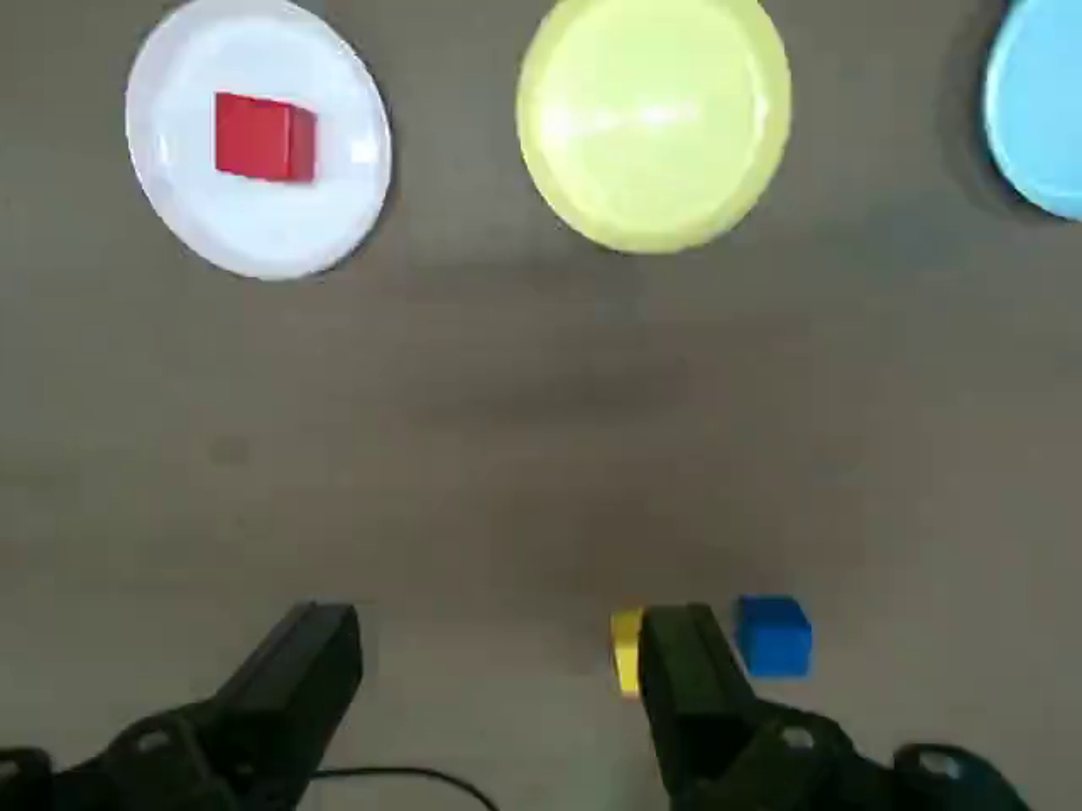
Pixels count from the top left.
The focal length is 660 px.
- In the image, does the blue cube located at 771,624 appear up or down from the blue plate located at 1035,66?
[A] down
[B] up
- A
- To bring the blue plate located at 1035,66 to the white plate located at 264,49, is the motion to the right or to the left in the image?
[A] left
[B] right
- A
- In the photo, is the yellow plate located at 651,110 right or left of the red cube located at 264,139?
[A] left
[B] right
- B
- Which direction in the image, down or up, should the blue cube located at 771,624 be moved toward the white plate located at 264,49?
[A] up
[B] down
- A
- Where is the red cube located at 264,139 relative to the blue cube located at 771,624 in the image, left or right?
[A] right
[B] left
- B
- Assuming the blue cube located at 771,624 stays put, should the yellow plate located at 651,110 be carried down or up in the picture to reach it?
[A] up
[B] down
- B
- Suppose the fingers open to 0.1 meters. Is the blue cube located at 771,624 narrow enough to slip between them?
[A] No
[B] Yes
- B
